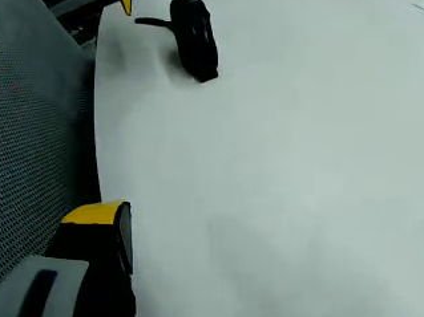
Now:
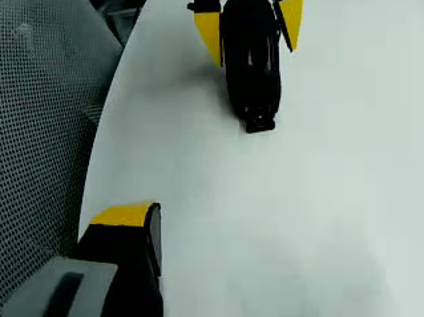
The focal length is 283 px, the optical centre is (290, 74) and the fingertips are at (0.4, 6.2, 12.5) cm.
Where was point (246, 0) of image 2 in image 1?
out of view
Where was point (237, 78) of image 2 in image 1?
[186, 46]
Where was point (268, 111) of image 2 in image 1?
[212, 68]
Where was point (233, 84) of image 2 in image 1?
[186, 51]
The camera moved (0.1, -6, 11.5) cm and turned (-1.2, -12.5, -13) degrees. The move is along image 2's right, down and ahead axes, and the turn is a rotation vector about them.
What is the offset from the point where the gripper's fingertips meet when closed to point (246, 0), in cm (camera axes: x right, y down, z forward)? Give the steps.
In image 1: out of view, so can't triangulate
Depth: about 23.5 cm
Right of the camera: about -3.8 cm
Down from the camera: about -6.4 cm
From the fingertips = (right, down, depth) - fingertips = (-3.8, -6.4, 23.5) - (0.4, 6.2, 12.5) = (-4.2, -12.6, 11.0) cm
Between the fingers? no
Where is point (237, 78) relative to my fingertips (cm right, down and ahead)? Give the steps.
In image 1: (186, 46)
Lens distortion: too large to triangulate
Depth: about 22.0 cm
Right of the camera = (x - centre x) * depth / focal length = (237 - 290) * 22.0 / 283 = -4.1 cm
Down from the camera = (y - centre y) * depth / focal length = (78 - 74) * 22.0 / 283 = 0.3 cm
From the fingertips = (right, down, depth) - fingertips = (-4.1, 0.3, 22.0) - (0.4, 6.2, 12.5) = (-4.5, -5.9, 9.5) cm
Between the fingers? no
